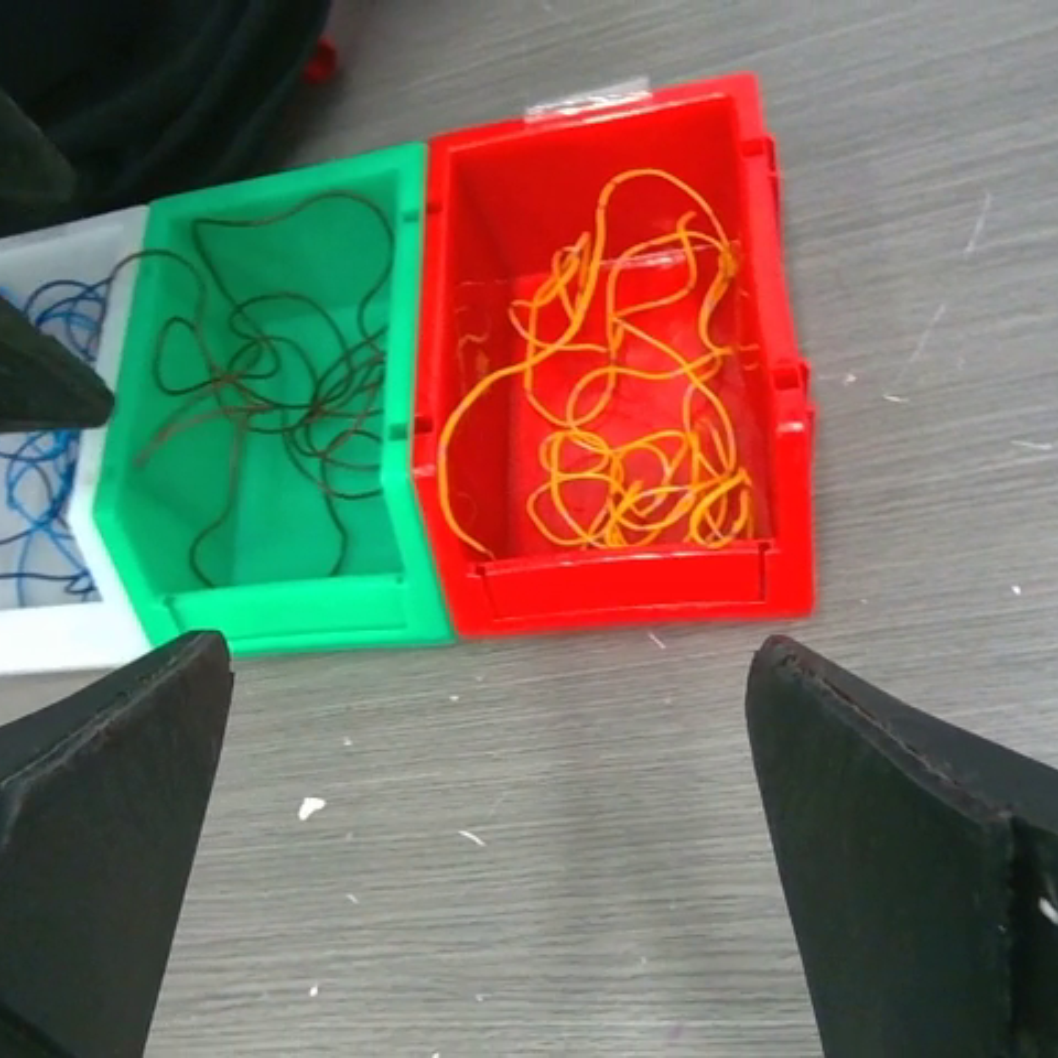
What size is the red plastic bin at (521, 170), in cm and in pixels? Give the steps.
Real span ≈ 18.0 cm
Edge pixels: (593, 110), (625, 623)
Span in the image = √((625 - 593)² + (623 - 110)²) = 514 px
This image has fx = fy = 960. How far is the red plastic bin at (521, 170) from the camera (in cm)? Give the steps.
Distance from the camera = focal length · real span / span in the image = 960 · 18.0 / 514 = 33.6 cm
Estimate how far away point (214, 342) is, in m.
0.405
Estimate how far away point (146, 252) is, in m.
0.373
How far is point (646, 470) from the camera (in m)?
0.358
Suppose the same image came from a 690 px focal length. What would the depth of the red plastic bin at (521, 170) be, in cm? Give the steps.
Distance from the camera = focal length · real span / span in the image = 690 · 18.0 / 514 = 24.2 cm
